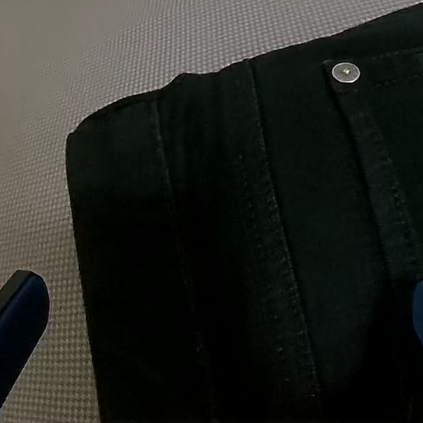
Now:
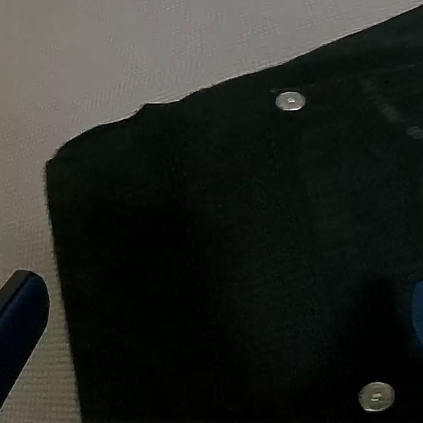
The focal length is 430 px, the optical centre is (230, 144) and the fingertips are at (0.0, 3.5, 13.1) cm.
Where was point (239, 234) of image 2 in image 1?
[284, 220]
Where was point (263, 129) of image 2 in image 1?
[315, 102]
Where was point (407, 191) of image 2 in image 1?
out of view
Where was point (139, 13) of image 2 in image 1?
out of view
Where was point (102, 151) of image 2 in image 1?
[131, 124]
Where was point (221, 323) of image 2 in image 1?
[265, 320]
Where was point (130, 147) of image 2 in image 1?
[163, 120]
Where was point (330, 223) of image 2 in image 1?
[390, 208]
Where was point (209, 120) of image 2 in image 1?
[254, 92]
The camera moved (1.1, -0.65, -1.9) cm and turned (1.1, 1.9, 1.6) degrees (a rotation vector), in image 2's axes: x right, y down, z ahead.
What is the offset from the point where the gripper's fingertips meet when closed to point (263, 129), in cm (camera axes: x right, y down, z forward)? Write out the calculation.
In image 1: (315, 102)
Lens distortion: small
With the camera's turn undone = (315, 102) rotated by (-1.1, -1.9, -1.6) degrees = (299, 108)
Shift in x = 299 - 263 = 36 px
Pixels from centre = 299 - 230 = 69 px
Depth = (focal length × move right - pixels from centre × move ahead) / shift = (430 × 1.1 - 69 × (-1.9)) / 36 = (473 - (-131.1)) / 36 = 604.1 / 36 = 16.8 cm
Right of the camera = (x - centre x) × depth / focal length = (263 - 230) × 16.8 / 430 = 1.3 cm
Down from the camera = (y - centre y) × depth / focal length = (129 - 144) × 16.8 / 430 = -0.6 cm
Offset = (right, down, depth) - fingertips = (1.3, -0.6, 16.8) - (0.0, 3.5, 13.1) = (1.3, -4.1, 3.7) cm
Would the fingertips close on that exact spot? no
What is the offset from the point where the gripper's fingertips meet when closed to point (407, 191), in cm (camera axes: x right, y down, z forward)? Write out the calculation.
In image 1: out of view, so can't triangulate
Depth ≈ 14.5 cm
Right of the camera ≈ 6.4 cm
Down from the camera ≈ 1.7 cm
Offset = (right, down, depth) - fingertips = (6.4, 1.7, 14.5) - (0.0, 3.5, 13.1) = (6.4, -1.8, 1.4) cm
Would the fingertips close on that exact spot? no
